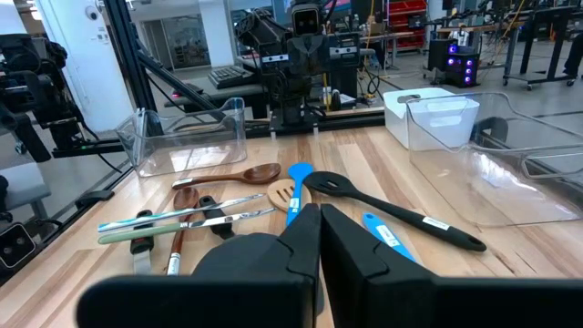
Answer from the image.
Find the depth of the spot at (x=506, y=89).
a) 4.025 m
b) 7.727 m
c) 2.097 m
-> a
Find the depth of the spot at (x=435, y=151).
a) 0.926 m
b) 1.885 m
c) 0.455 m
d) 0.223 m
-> c
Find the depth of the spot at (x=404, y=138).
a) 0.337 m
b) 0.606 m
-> b
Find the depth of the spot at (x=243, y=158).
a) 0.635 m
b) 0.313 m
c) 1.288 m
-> a
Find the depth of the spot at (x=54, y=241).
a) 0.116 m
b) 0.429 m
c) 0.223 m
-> b
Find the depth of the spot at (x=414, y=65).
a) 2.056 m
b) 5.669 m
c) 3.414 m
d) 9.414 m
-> b
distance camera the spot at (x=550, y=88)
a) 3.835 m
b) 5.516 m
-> a
